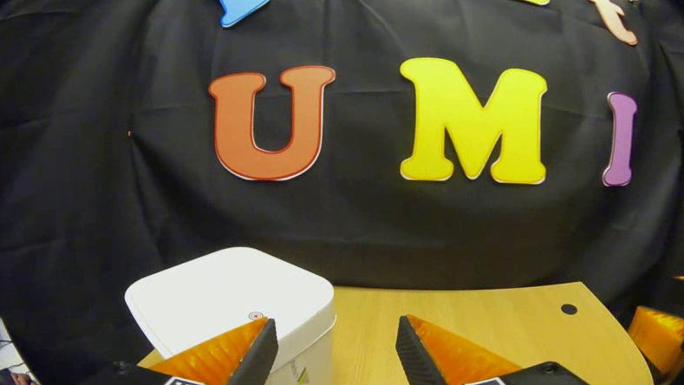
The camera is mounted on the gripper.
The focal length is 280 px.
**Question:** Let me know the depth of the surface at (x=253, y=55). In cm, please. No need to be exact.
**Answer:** About 58cm from the camera.

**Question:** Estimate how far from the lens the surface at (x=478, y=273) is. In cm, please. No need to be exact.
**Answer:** The surface at (x=478, y=273) sits about 60cm away.

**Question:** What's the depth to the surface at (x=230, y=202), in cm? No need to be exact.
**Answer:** Close to 63cm.

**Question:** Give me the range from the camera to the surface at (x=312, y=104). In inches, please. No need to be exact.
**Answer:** Maybe 23in.

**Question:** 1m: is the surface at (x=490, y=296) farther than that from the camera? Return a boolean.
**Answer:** False

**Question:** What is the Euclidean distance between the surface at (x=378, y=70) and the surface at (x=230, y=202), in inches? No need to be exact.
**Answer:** I get 19in.

